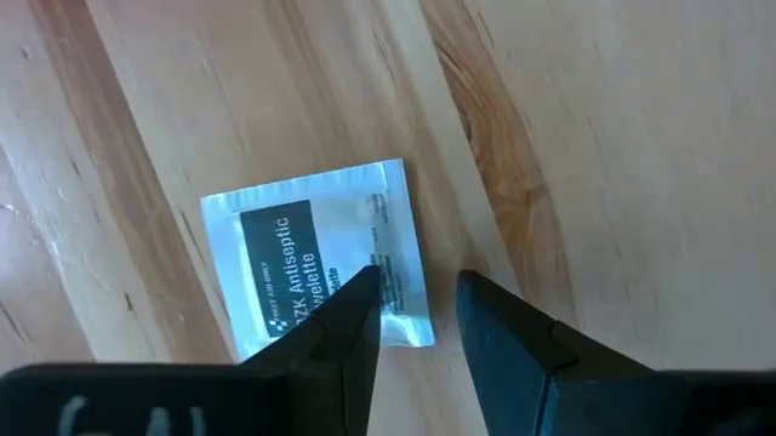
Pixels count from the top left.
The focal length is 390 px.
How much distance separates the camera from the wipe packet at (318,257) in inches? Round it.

4

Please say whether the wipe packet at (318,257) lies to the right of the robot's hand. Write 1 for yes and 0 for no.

0

